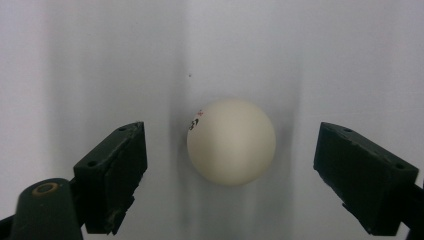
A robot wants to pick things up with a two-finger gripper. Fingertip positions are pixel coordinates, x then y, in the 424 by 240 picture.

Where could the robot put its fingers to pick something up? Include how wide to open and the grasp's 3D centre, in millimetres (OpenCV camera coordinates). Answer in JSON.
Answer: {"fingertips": [[171, 142], [289, 123]], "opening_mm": 63, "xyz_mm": [9, 7, 116]}

